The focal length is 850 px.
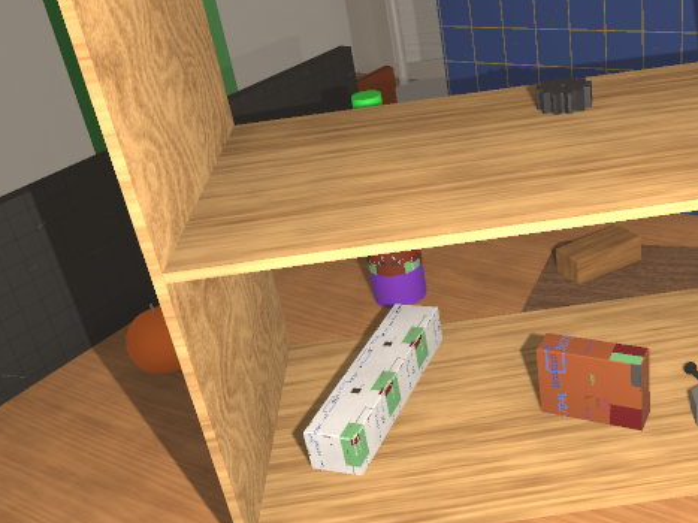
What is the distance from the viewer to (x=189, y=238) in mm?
580

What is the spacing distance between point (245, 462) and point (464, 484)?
169 millimetres

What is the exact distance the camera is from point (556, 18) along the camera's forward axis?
1.285 meters

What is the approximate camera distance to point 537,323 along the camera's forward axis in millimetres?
841

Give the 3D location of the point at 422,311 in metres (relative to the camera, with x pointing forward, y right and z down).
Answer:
(0.826, 0.071, 0.049)

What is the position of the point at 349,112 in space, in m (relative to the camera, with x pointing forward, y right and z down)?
(0.765, 0.001, -0.132)

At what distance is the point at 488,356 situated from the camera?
2.649 ft

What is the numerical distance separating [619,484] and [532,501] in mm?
68

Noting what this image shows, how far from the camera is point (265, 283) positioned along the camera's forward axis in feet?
2.680

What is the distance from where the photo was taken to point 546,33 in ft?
4.291

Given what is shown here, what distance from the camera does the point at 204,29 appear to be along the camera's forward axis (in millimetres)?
727

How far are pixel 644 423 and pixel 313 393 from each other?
0.306 meters

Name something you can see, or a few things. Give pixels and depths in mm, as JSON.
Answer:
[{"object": "box", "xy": [594, 380], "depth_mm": 673}, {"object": "gear", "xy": [564, 96], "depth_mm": 668}]

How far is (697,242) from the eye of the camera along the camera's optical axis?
938 mm
